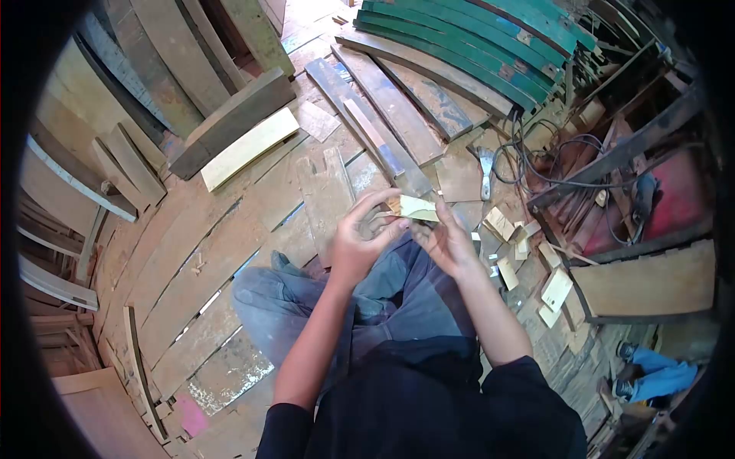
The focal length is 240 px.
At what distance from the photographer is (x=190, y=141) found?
63.4cm

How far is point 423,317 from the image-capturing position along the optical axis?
441mm

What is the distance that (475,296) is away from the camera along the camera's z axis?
34.7 cm

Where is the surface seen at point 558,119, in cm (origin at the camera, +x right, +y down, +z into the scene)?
(84.8, -49.1, 75.9)

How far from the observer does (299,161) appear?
27.34 inches

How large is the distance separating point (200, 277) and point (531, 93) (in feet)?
4.453

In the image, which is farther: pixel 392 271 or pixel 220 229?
pixel 220 229

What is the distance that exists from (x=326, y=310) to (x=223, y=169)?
2.252ft

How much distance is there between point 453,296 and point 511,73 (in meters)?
0.729

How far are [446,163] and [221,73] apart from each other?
3.298ft

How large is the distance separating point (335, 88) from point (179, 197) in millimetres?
805

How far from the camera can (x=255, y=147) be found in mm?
711

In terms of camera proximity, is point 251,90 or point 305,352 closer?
point 305,352

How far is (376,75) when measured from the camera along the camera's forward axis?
769mm

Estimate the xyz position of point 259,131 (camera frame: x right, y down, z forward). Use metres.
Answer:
(-0.419, -0.340, 0.723)

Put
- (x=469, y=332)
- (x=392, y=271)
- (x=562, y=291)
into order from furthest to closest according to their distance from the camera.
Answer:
(x=562, y=291)
(x=392, y=271)
(x=469, y=332)

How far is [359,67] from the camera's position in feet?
2.607

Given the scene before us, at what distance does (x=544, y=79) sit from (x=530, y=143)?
275 mm

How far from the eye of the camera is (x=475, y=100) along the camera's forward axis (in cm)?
68.1

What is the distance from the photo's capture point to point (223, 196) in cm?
74.0

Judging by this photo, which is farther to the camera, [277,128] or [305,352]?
[277,128]

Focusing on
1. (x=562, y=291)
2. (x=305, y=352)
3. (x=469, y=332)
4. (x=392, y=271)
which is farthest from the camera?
(x=562, y=291)

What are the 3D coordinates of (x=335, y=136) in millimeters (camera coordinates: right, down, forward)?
(-145, -318, 787)
